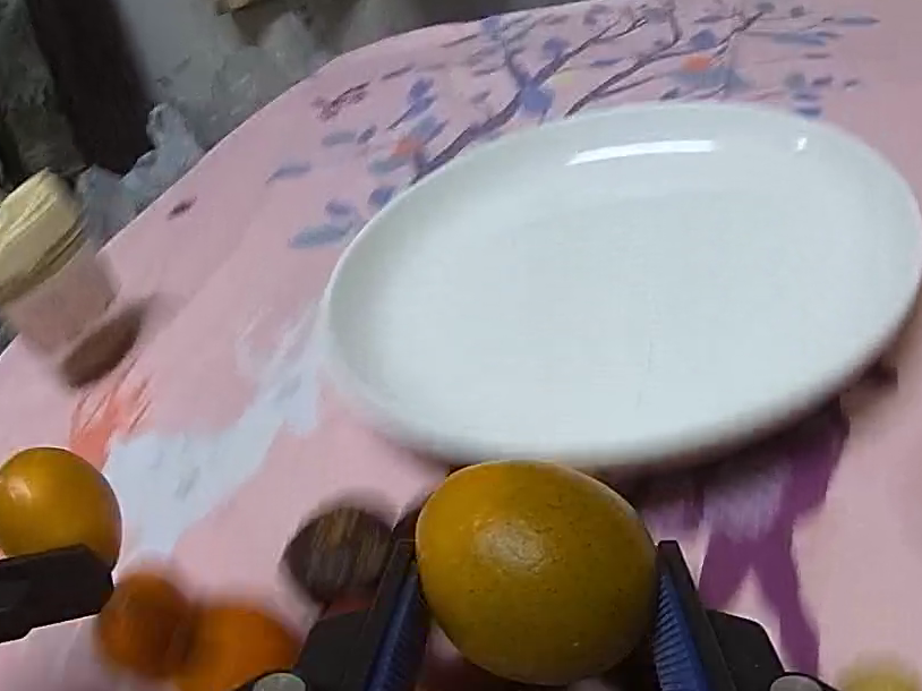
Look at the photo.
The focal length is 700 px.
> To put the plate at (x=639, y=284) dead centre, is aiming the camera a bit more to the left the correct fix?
No
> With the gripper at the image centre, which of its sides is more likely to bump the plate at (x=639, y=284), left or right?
Right
